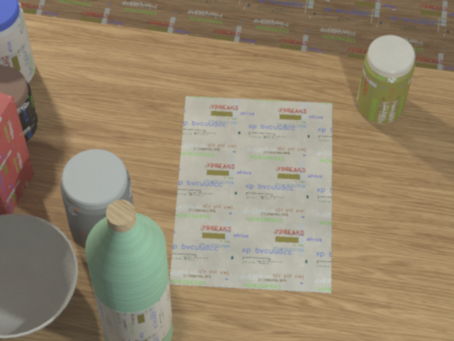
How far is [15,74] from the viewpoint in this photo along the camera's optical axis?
1502mm

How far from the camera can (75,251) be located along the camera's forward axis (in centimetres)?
147.3

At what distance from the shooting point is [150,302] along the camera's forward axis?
1257 mm

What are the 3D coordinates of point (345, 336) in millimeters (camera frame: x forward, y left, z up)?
(1415, -151, -210)

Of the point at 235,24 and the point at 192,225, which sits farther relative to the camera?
the point at 235,24

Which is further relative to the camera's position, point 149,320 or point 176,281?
point 176,281

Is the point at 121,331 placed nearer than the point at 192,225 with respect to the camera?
Yes

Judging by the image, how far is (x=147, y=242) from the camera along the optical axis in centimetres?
118.6

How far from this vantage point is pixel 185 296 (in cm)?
144.1

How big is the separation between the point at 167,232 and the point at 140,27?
1165 millimetres

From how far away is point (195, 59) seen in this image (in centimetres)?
163.6

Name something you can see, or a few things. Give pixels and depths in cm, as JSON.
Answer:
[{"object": "bottle", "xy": [130, 275], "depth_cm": 119.0}]

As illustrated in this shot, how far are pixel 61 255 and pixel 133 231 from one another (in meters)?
0.30

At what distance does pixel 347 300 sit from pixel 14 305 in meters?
0.43

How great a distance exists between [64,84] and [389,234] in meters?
0.51

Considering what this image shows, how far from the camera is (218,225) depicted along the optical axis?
1.50 metres

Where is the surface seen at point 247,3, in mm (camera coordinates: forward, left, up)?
(2610, -49, 389)

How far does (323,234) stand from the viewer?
1489 millimetres
